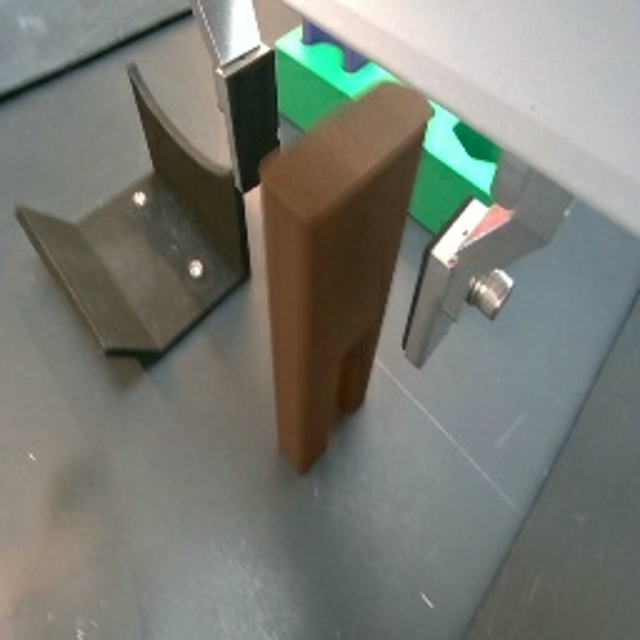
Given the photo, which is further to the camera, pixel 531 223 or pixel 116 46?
pixel 116 46

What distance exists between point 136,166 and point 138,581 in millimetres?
255

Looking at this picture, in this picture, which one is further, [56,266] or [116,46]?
[116,46]

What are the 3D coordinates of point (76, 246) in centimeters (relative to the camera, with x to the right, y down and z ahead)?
(-16.8, -3.9, 27.5)

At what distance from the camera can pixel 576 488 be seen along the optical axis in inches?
8.16

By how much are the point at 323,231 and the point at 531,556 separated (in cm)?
17.5

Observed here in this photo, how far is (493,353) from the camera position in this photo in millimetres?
268

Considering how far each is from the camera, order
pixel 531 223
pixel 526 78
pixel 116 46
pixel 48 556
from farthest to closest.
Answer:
pixel 116 46, pixel 48 556, pixel 531 223, pixel 526 78

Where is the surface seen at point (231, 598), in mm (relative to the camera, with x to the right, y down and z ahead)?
(-41, 107, 198)

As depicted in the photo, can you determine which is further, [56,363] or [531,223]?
[56,363]

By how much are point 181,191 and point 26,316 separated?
0.13 metres

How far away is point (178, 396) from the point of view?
24.6 centimetres

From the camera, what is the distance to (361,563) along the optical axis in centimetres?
20.7

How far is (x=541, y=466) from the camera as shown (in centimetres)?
23.4

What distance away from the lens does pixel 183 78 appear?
1.324 feet

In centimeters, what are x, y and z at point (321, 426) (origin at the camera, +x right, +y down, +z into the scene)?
(0.4, 4.1, 20.1)

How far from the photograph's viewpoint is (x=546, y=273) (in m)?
0.30

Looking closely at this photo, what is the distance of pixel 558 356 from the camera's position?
26.9cm

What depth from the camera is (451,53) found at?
2.92 inches

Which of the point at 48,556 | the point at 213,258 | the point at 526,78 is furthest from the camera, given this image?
the point at 213,258

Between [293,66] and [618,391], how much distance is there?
0.994 feet

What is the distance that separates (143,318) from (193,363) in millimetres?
42

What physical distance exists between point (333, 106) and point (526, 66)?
28.3cm
